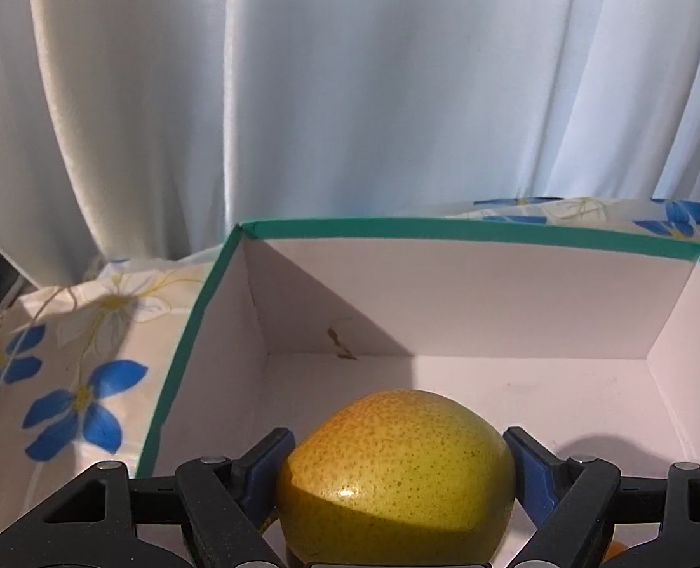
**Question:** is the camera less than 9.2 inches away from the point at (573, 151)
Format: JSON
**Answer:** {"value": false}

**Question:** Quick one: depth of the point at (226, 26) in inches? Format: JSON
**Answer:** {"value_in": 12.1}

**Question:** does the point at (466, 79) sit further than 9.8 inches away from the lens
Format: JSON
**Answer:** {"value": true}

**Question:** What is the true 3D distance from the point at (50, 461) to the point at (226, 26) in inches? Format: JSON
**Answer:** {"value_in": 12.8}

**Question:** Check if the point at (247, 552) is closer to camera than the point at (556, 241). Format: JSON
**Answer:** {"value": true}

**Question:** Depth estimate for the point at (131, 143), please. Give it in inches. Format: JSON
**Answer:** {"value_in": 14.0}

**Question:** the point at (50, 461) further than 4 inches from cam
Format: JSON
**Answer:** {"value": true}

